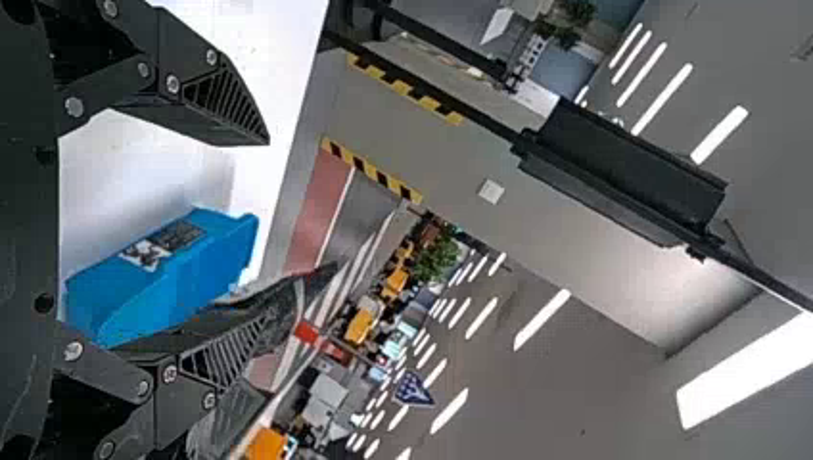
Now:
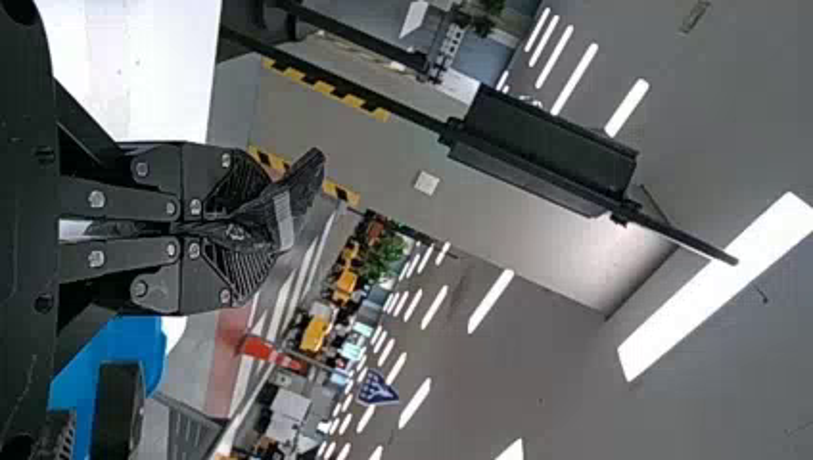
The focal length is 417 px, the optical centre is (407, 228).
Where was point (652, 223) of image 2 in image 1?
[735, 262]
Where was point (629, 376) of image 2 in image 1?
[686, 425]
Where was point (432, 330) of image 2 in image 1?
[476, 341]
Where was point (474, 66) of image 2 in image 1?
[553, 78]
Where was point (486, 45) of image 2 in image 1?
[568, 57]
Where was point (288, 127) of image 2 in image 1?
[362, 123]
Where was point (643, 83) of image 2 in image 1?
[741, 110]
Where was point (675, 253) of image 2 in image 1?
[758, 298]
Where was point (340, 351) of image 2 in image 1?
[381, 348]
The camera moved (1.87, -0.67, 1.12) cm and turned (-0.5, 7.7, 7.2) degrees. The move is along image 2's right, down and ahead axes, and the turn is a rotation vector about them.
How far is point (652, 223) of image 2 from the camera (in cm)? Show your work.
Same point in image 1: (735, 262)
Lens distortion: small
With the camera's turn undone = (735, 262) rotated by (0.5, -7.7, -7.2) degrees = (654, 221)
Parallax in x = 654 - 652 = 2 px, too small to triangulate
Depth ≈ 165.1 cm
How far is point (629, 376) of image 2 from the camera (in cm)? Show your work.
Same point in image 1: (686, 425)
Lens distortion: small
With the camera's turn undone = (686, 425) rotated by (0.5, -7.7, -7.2) degrees = (630, 375)
Parallax in x = 630 - 629 = 1 px, too small to triangulate
Depth ≈ 238.3 cm
